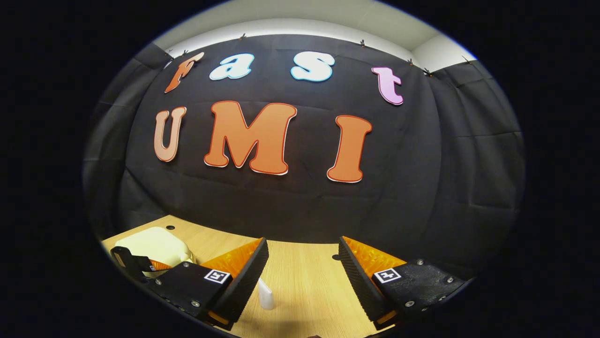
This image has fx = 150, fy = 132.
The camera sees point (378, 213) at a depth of 60.4 centimeters.
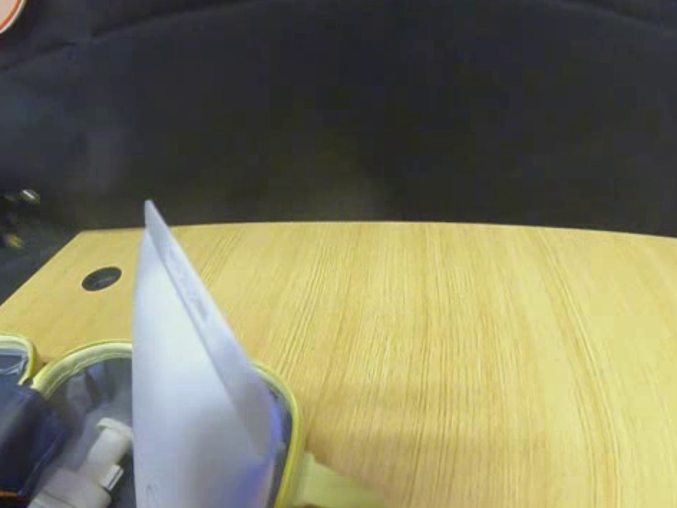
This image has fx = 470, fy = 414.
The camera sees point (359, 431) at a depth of 32.2 centimeters.
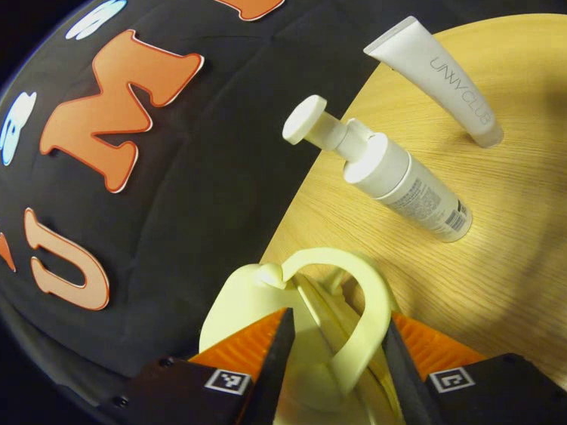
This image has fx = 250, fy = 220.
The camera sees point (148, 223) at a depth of 49.4 centimeters.
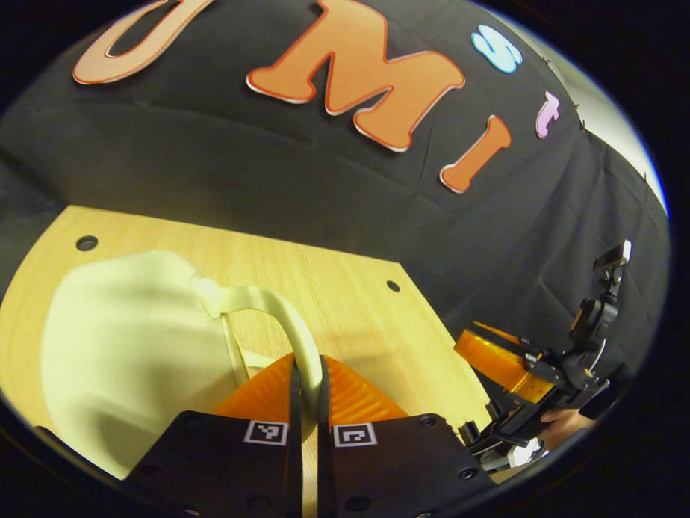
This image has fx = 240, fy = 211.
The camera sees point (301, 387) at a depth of 10.7 centimeters.
